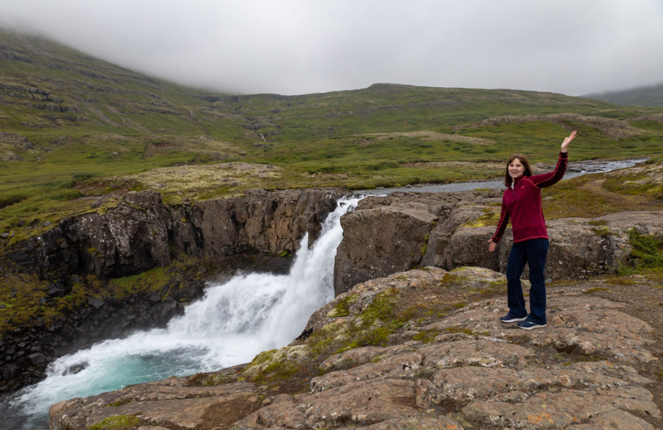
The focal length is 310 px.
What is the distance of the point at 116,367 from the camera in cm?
3306

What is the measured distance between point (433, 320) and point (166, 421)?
28.6 ft

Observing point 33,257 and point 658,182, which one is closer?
point 658,182

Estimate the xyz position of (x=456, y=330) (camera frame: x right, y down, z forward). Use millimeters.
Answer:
(3836, 3547, 9445)

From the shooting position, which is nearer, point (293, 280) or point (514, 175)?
point (514, 175)

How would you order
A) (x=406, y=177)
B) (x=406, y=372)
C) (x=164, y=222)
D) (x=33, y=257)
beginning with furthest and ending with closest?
(x=406, y=177)
(x=164, y=222)
(x=33, y=257)
(x=406, y=372)

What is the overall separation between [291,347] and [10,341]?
38496 mm

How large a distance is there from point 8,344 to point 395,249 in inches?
1610

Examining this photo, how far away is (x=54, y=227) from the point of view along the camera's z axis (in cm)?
4131

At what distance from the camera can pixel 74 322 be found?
3775cm

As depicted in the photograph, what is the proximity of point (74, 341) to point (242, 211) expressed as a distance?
2605 cm

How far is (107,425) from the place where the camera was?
8.19m

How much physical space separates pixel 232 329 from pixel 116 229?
2224cm

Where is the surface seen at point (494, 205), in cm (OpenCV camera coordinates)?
(1385, -83, 2611)

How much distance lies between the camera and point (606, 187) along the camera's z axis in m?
26.1

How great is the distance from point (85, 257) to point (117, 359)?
16691 millimetres

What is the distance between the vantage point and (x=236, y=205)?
165ft

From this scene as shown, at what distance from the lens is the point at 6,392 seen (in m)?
29.1

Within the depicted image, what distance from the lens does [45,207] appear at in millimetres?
51156

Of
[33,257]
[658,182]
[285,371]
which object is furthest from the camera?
[33,257]

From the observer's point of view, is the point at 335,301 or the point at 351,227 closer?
the point at 335,301

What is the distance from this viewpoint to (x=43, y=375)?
31719mm

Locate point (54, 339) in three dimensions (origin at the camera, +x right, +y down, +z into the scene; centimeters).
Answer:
(-3178, 1424, 3516)
